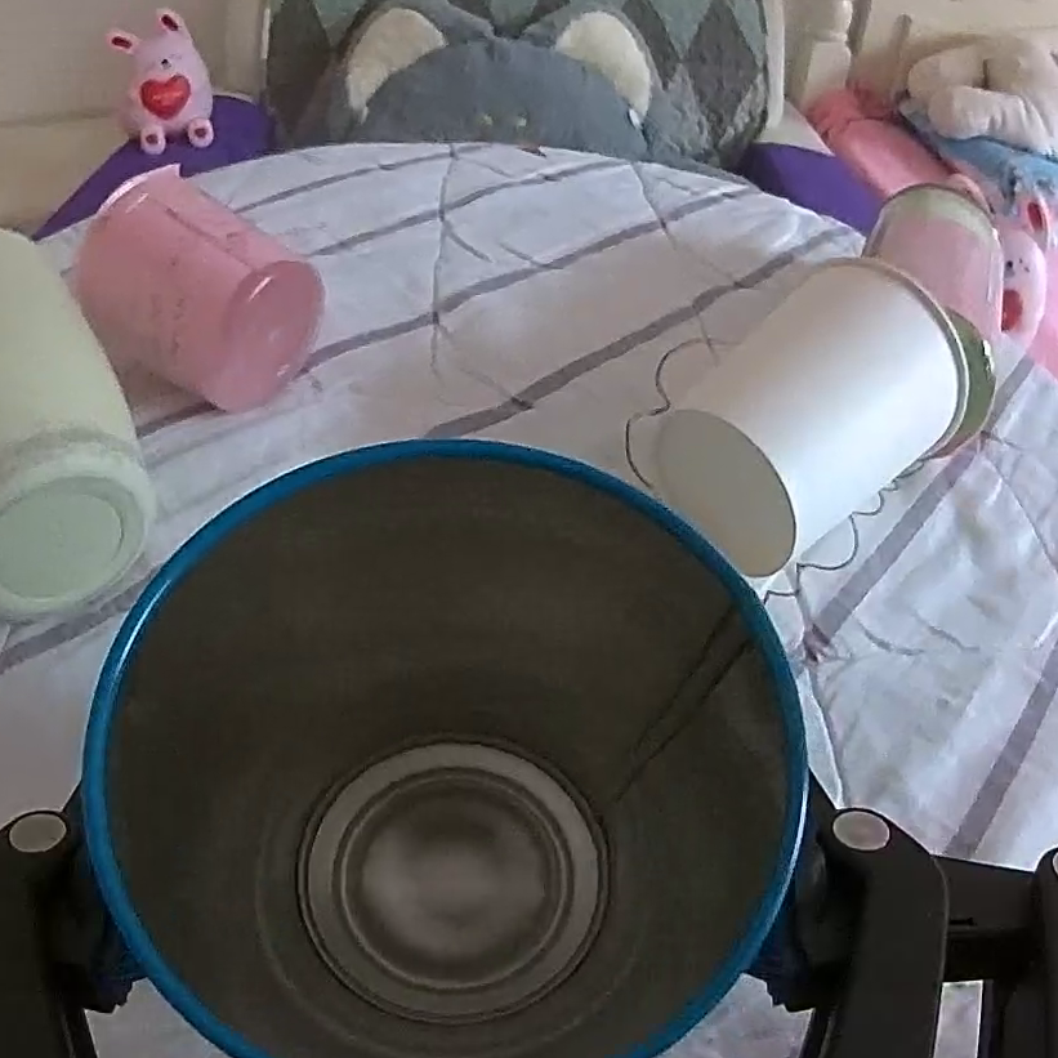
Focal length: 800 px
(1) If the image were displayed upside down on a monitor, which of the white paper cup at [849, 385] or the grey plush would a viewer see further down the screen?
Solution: the grey plush
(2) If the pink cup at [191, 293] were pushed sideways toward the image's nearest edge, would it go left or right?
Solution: left
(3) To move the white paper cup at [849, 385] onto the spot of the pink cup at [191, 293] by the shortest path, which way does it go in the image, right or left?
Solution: left
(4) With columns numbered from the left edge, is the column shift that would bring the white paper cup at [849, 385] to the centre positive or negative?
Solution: negative
